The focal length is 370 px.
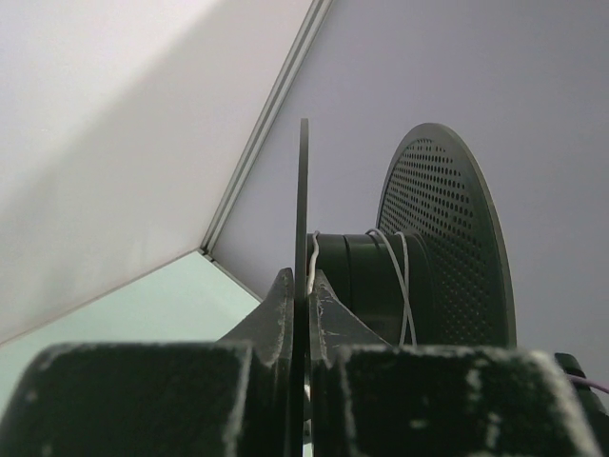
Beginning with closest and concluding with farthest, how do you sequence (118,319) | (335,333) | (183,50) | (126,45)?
1. (335,333)
2. (126,45)
3. (183,50)
4. (118,319)

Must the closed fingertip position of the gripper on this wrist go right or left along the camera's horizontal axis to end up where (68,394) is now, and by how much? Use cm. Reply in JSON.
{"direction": "left", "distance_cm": 1.9}

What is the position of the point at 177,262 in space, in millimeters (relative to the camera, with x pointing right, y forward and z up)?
(-321, 915, -76)

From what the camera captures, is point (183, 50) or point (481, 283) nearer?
point (481, 283)

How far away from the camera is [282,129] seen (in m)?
0.873

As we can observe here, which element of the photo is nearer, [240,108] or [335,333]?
[335,333]

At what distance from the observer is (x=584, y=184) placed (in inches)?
26.81

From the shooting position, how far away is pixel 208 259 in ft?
3.321

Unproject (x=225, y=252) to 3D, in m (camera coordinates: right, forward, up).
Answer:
(-0.231, 1.039, -0.059)

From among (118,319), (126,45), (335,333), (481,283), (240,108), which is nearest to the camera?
(335,333)

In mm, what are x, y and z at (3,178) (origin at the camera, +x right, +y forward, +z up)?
(-349, 422, 61)

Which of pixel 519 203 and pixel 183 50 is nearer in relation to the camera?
pixel 183 50

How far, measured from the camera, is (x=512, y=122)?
69.6 cm

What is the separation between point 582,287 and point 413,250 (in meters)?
0.738

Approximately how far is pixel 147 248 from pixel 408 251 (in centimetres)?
71.9

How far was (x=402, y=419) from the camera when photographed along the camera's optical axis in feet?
0.099

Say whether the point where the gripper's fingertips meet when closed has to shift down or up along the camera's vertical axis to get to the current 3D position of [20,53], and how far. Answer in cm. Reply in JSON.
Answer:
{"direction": "up", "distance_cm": 19.1}

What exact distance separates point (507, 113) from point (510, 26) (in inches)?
5.91

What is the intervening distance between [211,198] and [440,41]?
1.965 ft

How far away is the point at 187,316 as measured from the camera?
0.799 m

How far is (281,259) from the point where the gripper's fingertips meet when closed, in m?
0.828

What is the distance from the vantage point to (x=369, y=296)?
0.177 meters

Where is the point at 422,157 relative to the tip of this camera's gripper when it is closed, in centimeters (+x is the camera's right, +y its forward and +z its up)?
(6.1, 4.2, 5.6)

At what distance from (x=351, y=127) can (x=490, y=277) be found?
0.724m

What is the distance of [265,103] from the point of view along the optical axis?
2.769 feet

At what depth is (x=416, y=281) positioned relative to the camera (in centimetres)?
17.6

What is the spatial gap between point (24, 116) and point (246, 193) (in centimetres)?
57.8
